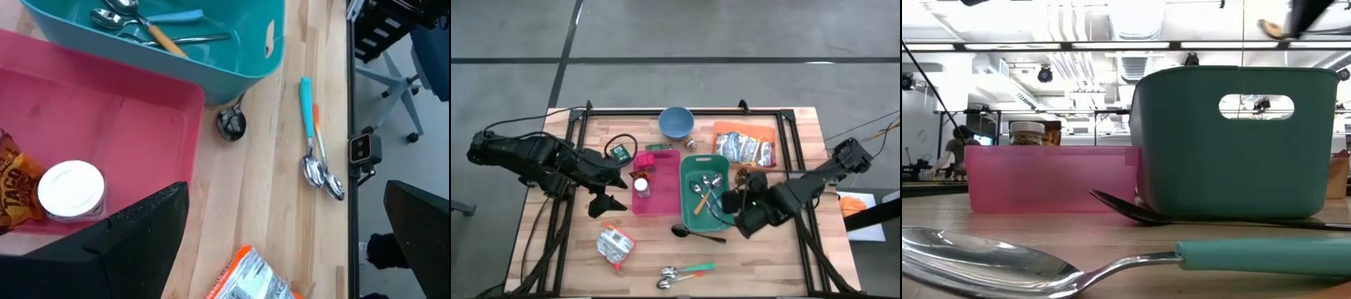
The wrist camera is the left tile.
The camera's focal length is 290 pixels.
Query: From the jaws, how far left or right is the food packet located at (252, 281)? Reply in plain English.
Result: Looks like 2.1 centimetres left.
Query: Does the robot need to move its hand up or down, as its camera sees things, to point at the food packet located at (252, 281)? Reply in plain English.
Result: Down in the wrist-cam view.
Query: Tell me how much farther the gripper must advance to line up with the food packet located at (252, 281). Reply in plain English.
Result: The food packet located at (252, 281): 16.0 centimetres.
